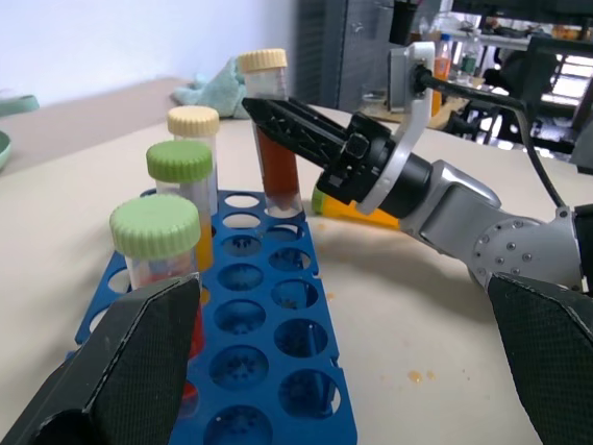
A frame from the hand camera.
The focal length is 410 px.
> In image coordinates, is the green cap seen at column 156, row 226 located right or left of the yellow tube?
left
> If the green cap seen at column 156, row 226 were pushed to the yellow tube, would it move closer to the viewer or farther from the viewer?
farther
> Does the green cap seen at column 156, row 226 have a width above 2 centimeters? Answer yes or no.
yes
